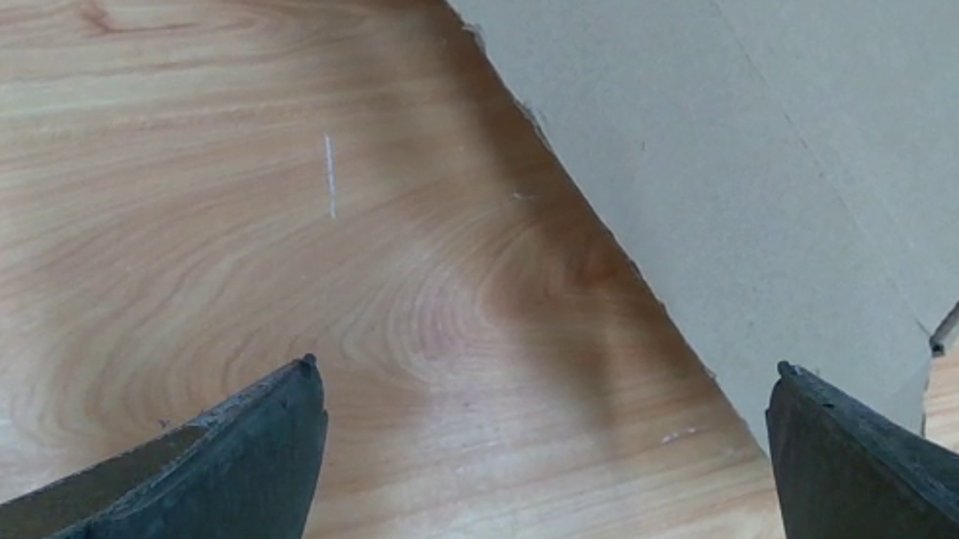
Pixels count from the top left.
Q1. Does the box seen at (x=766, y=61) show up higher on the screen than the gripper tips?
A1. Yes.

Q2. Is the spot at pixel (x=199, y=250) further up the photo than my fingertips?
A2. Yes.

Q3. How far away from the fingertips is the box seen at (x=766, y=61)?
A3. Approx. 10.9 cm.

